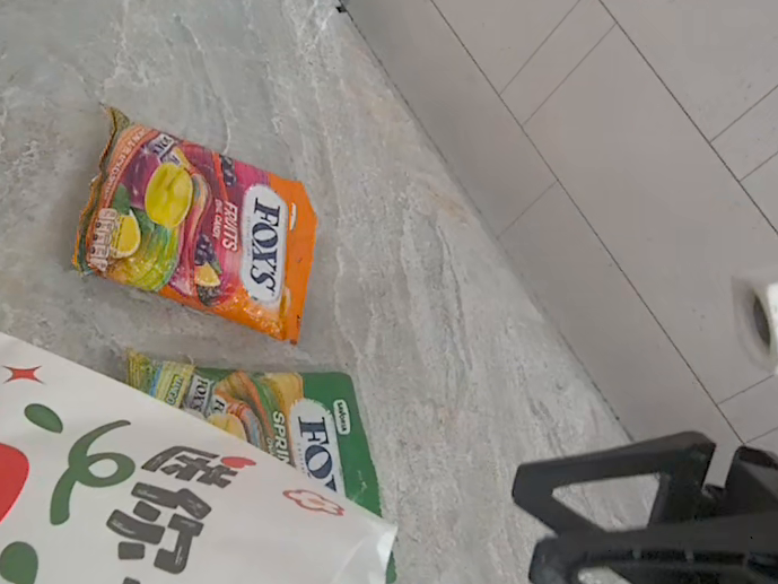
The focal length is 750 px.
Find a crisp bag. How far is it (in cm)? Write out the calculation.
Location: (203, 229)
Endpoints: (92, 187), (310, 262)
Size in pixels = √((310 − 92)² + (262 − 187)²) = 231 px
Actual size ≈ 16.7 cm
Distance from the camera = focal length × actual size / size in pixels = 750 × 16.7 / 231 = 54.2 cm
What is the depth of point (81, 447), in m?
0.236
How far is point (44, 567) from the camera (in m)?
0.209
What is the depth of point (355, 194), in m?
0.657
